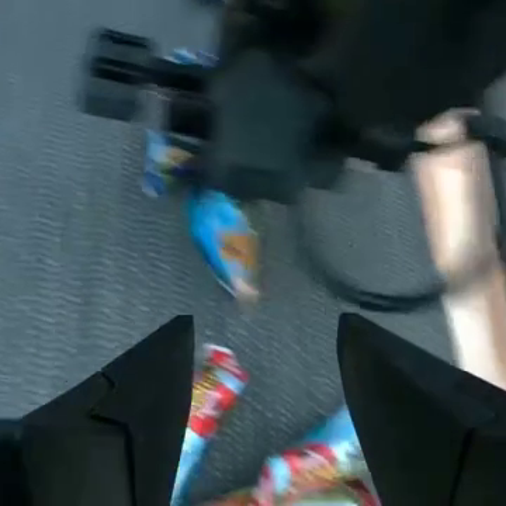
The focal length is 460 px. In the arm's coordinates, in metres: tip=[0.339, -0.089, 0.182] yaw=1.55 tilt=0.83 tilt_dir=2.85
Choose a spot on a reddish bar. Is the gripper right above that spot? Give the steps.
Reddish bar: at (214, 394)
Going straight down, the gripper lands at: (159, 419)
Gap right in the picture ≈ 0.027 m
Gap up in the picture ≈ 0.012 m
Picture right, in the arm's axes = (cos(yaw), sin(yaw)) = (cos(1.55), sin(1.55)) = (0.021, 1.000)
Picture up, in the arm's axes = (-sin(yaw), cos(yaw)) = (-1.000, 0.021)
Move = gap right * picture right + gap up * picture up = 0.027 * (0.021, 1.000) + 0.012 * (-1.000, 0.021) = (-0.011, 0.027) m
New position = tip + move = (0.339, -0.089) + (-0.011, 0.027) = (0.328, -0.062) m
Length of the move = sqrt((-0.011)^2 + 0.027^2) = 0.029 m
Lined up (within 0.02 m)? 0.029 >= 0.02, so no
